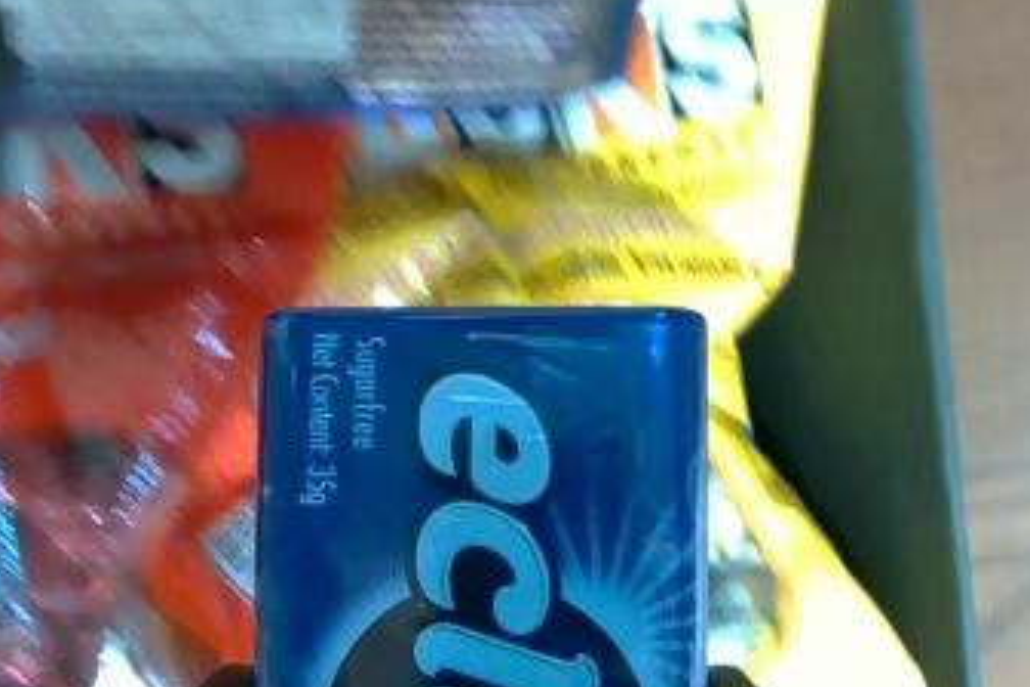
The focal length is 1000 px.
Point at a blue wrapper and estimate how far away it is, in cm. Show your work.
Position in the image: (482, 433)
Edge pixels: (259, 614), (703, 614)
Size in the image = 703 - 259 = 444 px
Physical size ~ 3.5 cm
Depth = focal length * physical size / size in the image = 1000 * 3.5 / 444 = 7.9 cm
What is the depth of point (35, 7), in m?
0.12
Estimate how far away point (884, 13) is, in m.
0.15
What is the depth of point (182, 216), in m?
0.15
